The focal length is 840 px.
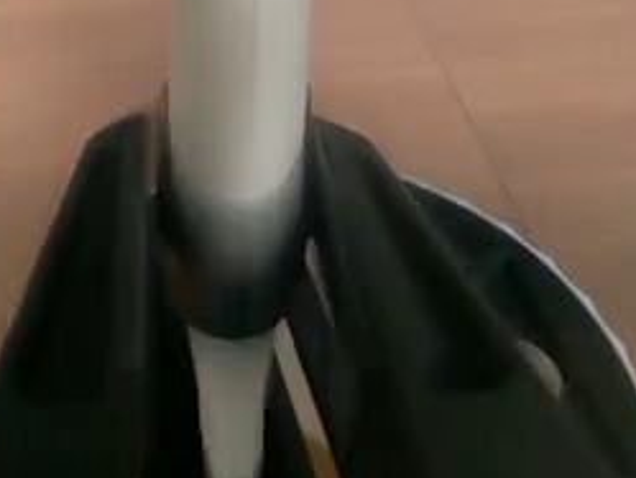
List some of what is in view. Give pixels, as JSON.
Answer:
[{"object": "white holder", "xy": [601, 384]}]

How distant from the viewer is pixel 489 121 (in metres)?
0.55

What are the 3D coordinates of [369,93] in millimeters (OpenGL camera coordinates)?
(31, 95, -546)

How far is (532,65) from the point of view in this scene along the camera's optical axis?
0.59 meters

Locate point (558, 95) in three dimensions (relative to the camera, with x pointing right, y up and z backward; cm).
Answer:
(15.5, 9.6, -57.7)

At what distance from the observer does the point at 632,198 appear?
52.7 centimetres

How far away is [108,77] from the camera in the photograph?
1.712ft

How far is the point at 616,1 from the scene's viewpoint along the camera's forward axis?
0.65 m

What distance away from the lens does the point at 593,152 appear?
548 millimetres

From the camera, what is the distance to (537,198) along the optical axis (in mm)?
516

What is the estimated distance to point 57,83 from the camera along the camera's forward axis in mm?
515
